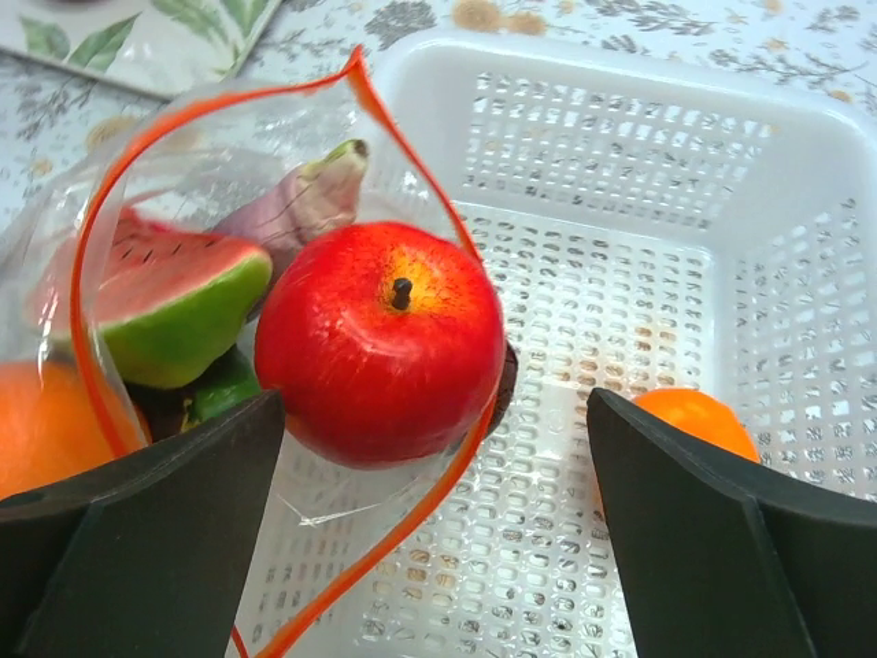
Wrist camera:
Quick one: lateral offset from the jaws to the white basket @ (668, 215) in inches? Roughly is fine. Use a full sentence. Compared with the fingertips, the white basket sits off to the side by 6 inches right.
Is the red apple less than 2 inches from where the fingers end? Yes
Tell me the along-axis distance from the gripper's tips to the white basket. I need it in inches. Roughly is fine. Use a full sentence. The along-axis distance from the fingertips to the white basket works out to 8 inches.
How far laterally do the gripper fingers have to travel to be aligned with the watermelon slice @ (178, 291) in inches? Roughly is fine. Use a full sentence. The left/right gap between the gripper fingers and the watermelon slice @ (178, 291) measures 3 inches left.
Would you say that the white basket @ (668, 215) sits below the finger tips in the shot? No.
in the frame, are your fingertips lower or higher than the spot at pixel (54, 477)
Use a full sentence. In the frame, the fingertips appear higher than the spot at pixel (54, 477).
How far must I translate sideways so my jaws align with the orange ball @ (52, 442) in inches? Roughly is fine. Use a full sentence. Laterally, the orange ball @ (52, 442) lies away from the gripper tips by 5 inches left.
